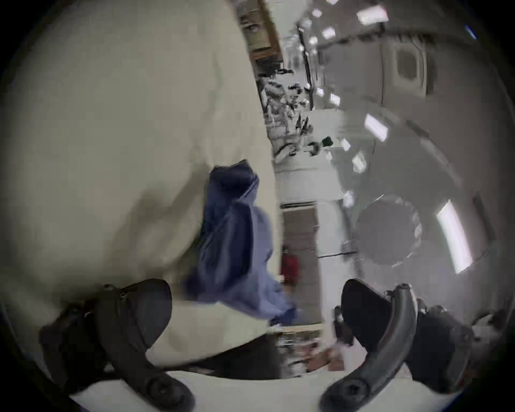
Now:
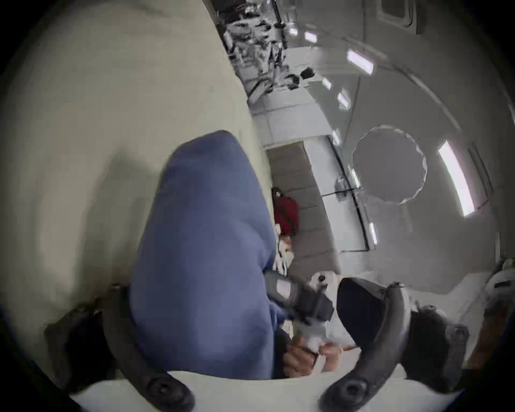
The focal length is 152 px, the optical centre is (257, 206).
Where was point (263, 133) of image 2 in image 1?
[282, 192]
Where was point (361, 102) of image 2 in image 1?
[375, 165]
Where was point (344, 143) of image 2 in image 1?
[355, 205]
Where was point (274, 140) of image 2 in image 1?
[291, 199]
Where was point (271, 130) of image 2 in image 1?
[290, 190]
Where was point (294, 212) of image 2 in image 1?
[296, 267]
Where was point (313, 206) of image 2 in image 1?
[313, 265]
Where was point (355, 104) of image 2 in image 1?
[369, 167]
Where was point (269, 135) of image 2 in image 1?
[288, 194]
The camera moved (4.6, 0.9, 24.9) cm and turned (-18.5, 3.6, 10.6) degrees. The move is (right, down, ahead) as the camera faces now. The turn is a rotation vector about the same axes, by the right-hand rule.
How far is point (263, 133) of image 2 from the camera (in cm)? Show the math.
Same point in image 1: (282, 192)
Lens distortion: too large to triangulate
Depth ≈ 286.4 cm
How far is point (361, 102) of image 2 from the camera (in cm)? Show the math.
Same point in image 1: (375, 165)
Lens distortion: too large to triangulate
Depth ≈ 470.4 cm
